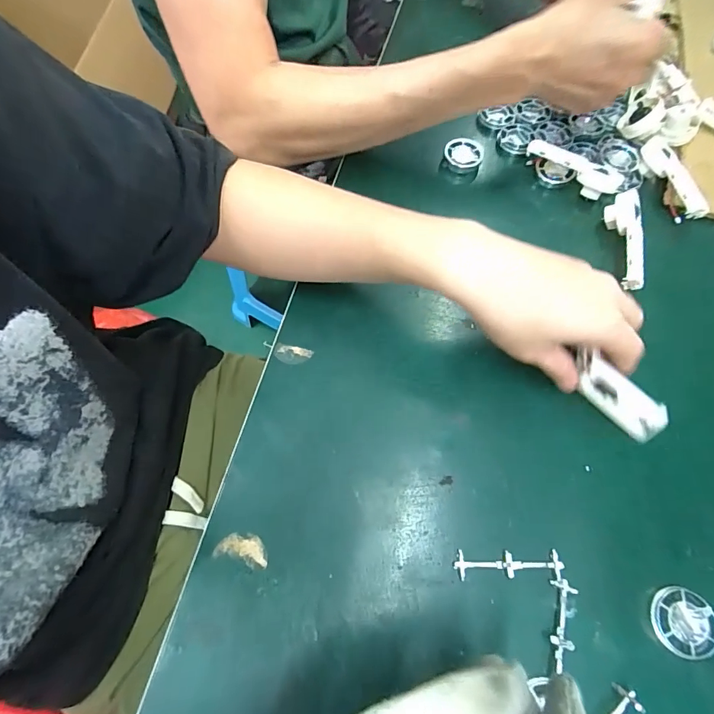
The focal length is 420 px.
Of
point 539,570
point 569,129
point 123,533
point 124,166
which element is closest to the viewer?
point 124,166

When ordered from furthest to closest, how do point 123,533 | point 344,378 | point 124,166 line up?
point 123,533 > point 344,378 > point 124,166

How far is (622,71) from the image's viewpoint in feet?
1.116

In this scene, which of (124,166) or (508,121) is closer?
(124,166)

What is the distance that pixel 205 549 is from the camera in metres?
0.284

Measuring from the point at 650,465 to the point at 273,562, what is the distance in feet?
0.918

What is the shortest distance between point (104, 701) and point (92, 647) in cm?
5.8

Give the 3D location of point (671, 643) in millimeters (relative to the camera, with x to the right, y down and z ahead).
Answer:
(196, 179, 261)

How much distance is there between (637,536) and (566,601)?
70mm

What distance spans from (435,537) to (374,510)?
4.5cm

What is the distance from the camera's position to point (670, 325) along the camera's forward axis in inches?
13.55

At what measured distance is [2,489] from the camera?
0.278 m

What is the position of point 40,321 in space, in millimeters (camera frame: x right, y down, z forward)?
(-185, -21, 245)

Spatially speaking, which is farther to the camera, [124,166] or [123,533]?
[123,533]

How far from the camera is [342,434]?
0.320 m

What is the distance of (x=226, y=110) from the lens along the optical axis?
37.3 cm

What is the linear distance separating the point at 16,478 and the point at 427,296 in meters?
0.333

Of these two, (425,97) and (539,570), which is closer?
(539,570)

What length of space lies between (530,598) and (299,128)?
40.5 centimetres

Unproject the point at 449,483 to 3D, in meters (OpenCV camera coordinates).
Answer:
(0.067, 0.092, 0.302)

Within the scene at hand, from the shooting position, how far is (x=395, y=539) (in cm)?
28.8

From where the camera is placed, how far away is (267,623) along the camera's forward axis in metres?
0.269

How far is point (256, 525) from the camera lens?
0.290 m
